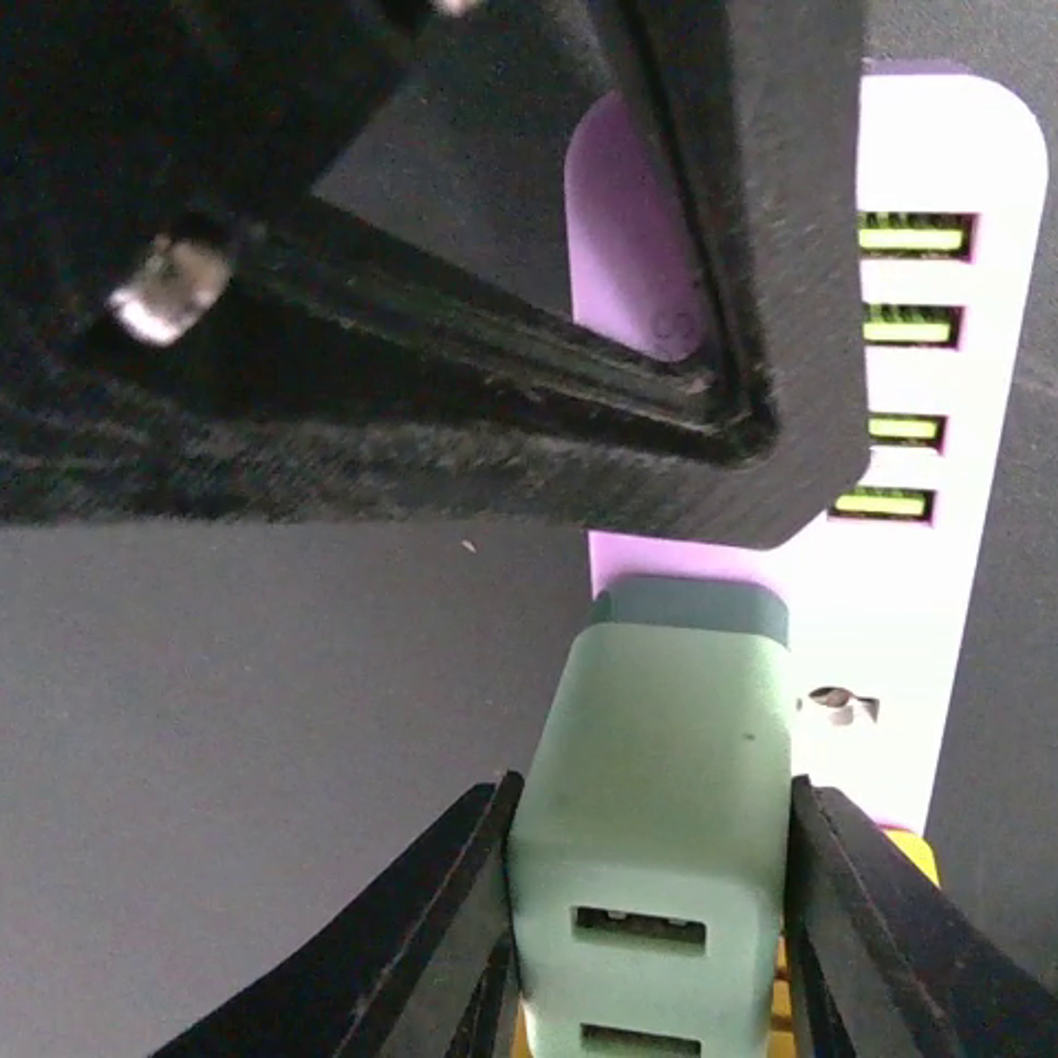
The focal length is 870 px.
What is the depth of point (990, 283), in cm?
8.8
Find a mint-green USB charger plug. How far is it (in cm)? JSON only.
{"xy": [646, 843], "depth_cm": 7.7}
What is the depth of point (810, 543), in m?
0.106
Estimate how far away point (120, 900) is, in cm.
22.6
